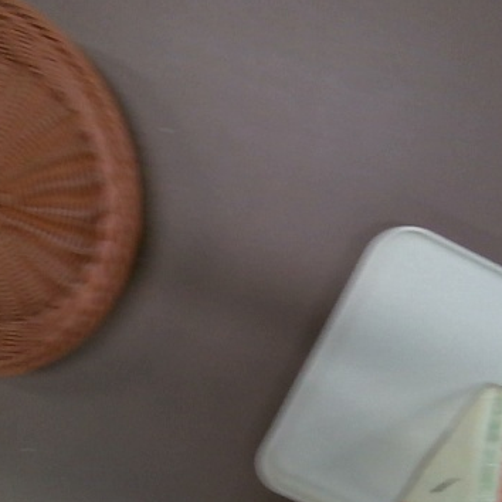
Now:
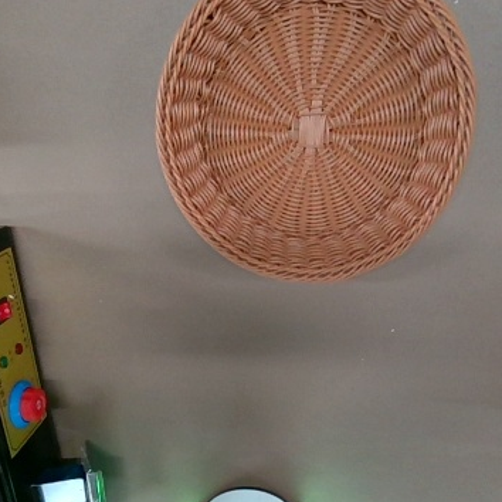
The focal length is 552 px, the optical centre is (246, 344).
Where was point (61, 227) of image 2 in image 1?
out of view
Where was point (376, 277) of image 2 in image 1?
[20, 384]
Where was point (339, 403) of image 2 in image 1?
out of view
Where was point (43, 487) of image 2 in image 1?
out of view
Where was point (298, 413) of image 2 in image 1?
out of view
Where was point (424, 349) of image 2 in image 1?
[57, 483]
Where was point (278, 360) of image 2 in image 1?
out of view
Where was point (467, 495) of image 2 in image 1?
out of view
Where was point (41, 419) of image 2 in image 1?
out of view
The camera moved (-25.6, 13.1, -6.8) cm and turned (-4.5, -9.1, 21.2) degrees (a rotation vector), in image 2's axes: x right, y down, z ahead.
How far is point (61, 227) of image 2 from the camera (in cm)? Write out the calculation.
Match in image 1: out of view, so can't triangulate
Estimated depth ≈ 63.8 cm
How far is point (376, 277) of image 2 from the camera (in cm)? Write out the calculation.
Match in image 1: (20, 384)
Lens distortion: small
With the camera's turn undone = (20, 384) rotated by (4.5, 9.1, -21.2) degrees = (136, 400)
Disparity in x = 136 − 376 = -240 px
Pixels from centre = 136 − 246 = -110 px
Depth = (focal length × move right − pixels from centre × move ahead) ÷ disparity = (552 × (-25.6) − (-110) × (-6.8)) ÷ (-240) = (-14131.2 − 748) ÷ (-240) = -14879.2 ÷ (-240) = 62.0 cm
